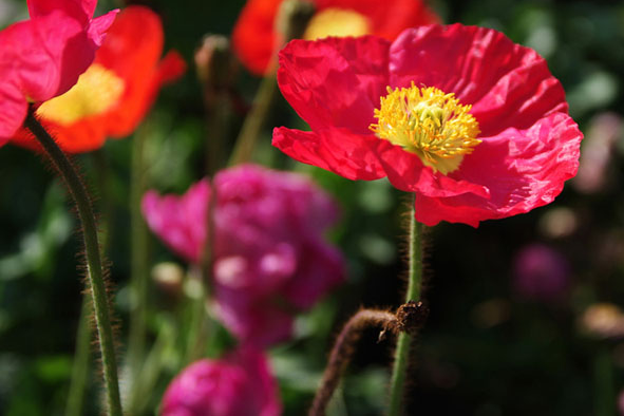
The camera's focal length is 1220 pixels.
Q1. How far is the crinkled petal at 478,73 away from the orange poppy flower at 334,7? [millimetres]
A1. Close to 185 mm.

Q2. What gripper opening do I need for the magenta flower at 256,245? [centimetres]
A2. Looks like 5.8 cm.

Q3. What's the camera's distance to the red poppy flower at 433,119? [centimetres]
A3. 29.8 cm from the camera.

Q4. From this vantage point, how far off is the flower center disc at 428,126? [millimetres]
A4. I'd estimate 299 mm.

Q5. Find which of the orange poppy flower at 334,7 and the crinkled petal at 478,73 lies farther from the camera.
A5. My answer is the orange poppy flower.

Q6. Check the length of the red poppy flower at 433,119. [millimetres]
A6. Approximately 74 mm.

